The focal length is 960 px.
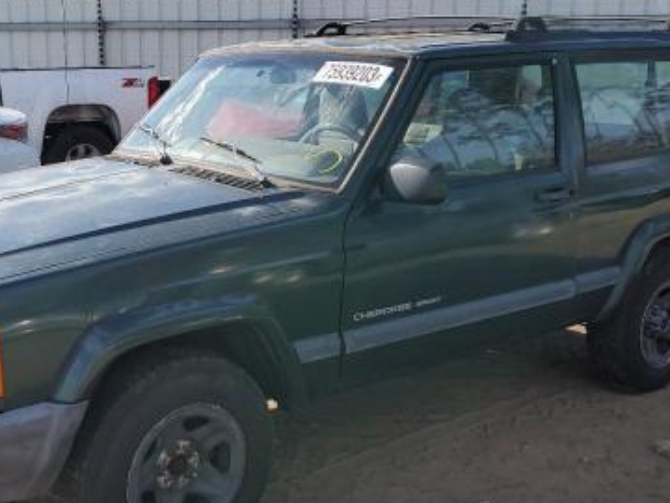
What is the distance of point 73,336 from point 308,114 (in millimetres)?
1526

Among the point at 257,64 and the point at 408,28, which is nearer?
the point at 257,64

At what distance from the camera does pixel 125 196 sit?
364 cm

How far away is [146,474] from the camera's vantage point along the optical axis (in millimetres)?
3212

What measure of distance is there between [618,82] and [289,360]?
2.45m

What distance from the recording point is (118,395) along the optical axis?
3102 millimetres

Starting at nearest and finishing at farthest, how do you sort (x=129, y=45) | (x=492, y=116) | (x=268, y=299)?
(x=268, y=299), (x=492, y=116), (x=129, y=45)

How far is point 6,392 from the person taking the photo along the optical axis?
9.40ft

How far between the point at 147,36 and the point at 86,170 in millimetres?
14053

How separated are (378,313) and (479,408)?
138 centimetres

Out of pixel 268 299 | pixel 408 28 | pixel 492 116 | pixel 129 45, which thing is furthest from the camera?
pixel 129 45

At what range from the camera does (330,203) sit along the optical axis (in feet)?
11.9

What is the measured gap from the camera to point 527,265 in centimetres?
439

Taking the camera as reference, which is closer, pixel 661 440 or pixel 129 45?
pixel 661 440

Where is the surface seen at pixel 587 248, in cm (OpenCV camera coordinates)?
(120, -1, 468)

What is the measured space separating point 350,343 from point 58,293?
125 cm

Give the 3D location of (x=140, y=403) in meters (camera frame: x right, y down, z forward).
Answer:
(-0.64, 0.50, 3.10)

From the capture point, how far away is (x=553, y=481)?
4.22m

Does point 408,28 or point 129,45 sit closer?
point 408,28

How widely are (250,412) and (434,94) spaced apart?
155 centimetres

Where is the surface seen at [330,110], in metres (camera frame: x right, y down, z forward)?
(-0.02, -0.58, 3.99)

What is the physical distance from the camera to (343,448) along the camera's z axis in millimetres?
4451

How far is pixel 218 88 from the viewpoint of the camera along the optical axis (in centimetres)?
446
